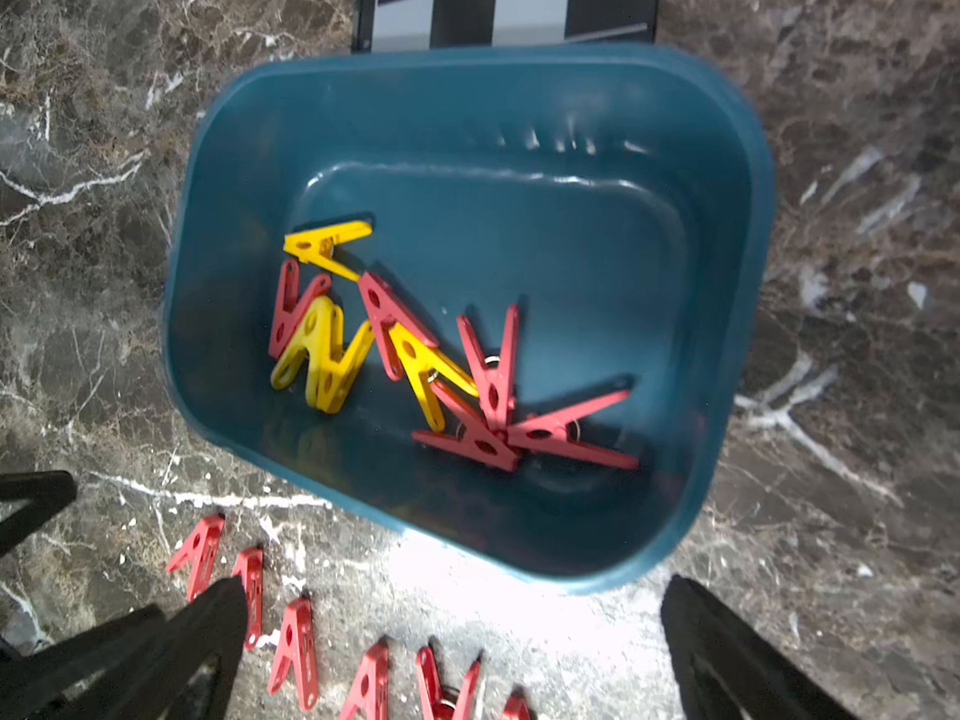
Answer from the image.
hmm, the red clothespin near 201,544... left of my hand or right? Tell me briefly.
From what I can see, left.
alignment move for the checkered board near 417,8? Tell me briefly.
Go 1.8 cm to the left and 13.7 cm up.
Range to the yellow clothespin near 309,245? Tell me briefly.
Somewhere near 25.3 cm.
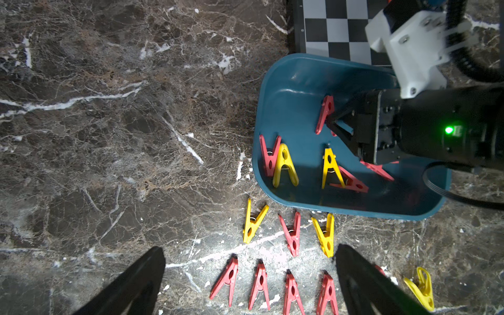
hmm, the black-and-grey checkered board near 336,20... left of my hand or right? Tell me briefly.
From what I can see, right.
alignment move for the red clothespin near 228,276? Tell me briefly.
Go 2.6 cm to the left and 15.7 cm down.
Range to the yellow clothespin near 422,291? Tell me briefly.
Somewhere near 26.5 cm.
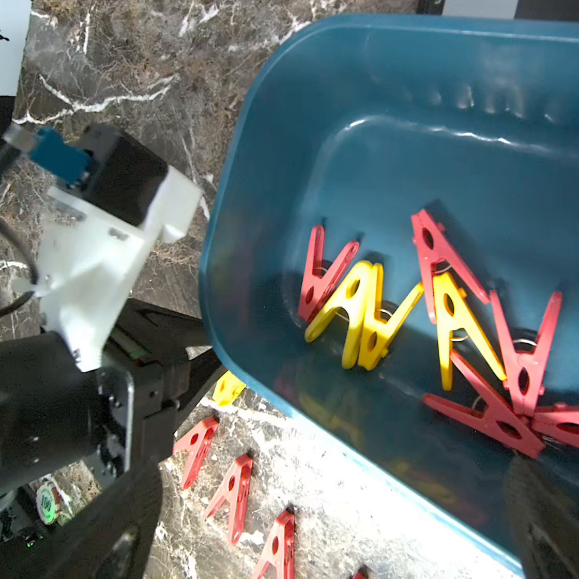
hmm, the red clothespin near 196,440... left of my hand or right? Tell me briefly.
From what I can see, left.
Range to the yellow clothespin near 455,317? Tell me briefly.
Somewhere near 17.6 cm.
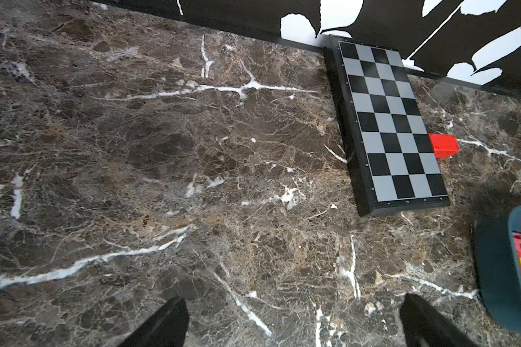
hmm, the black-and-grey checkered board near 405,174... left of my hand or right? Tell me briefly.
From what I can see, right.
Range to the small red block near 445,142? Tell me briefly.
Somewhere near 38.2 cm.
